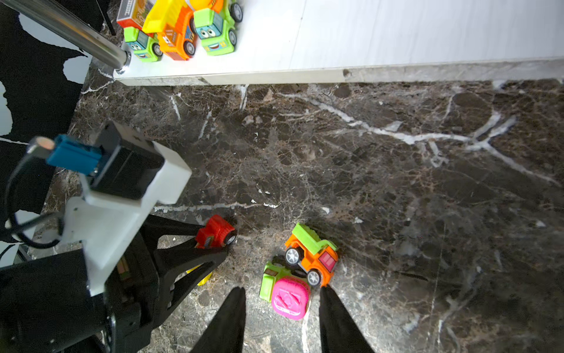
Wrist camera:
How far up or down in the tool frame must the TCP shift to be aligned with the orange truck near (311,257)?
35 mm down
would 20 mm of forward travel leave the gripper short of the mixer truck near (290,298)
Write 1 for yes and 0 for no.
1
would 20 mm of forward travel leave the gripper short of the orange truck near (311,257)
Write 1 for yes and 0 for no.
1
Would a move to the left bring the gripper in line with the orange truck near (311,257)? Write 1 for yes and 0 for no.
0
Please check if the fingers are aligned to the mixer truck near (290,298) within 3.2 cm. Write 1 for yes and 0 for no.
0
